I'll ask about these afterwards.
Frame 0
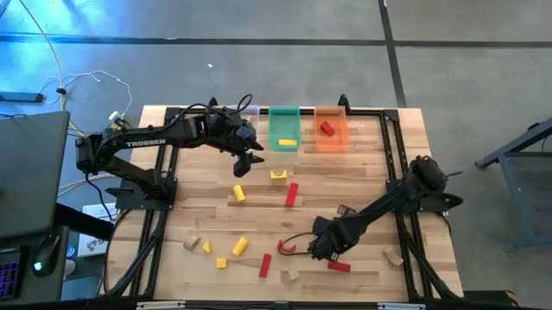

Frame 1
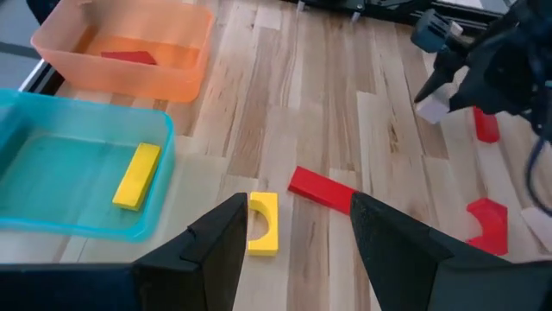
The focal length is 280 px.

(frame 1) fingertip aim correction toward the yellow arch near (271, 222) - Left 0.02 m, down 0.10 m
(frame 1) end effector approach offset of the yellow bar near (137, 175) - 0.18 m
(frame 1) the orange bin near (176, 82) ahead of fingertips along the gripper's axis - 0.25 m
